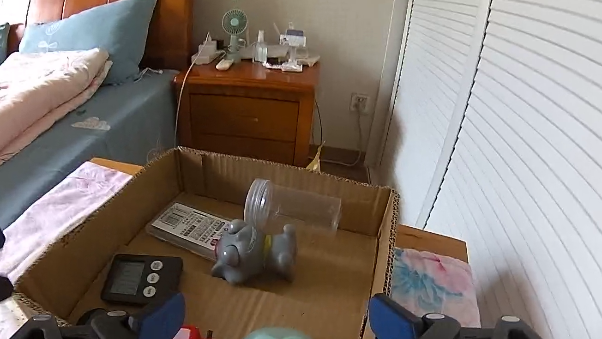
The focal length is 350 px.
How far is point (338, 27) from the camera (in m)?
1.24
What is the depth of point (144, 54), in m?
1.18
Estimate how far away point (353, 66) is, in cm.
133.1
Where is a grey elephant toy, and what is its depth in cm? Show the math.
Location: (244, 251)
Edges: (216, 249), (295, 257)
Size in pixels = √((295 - 216)² + (257 - 249)²) = 79 px
True size ≈ 6.9 cm
Distance = focal length · true size / size in pixels = 350 · 6.9 / 79 = 30.6 cm
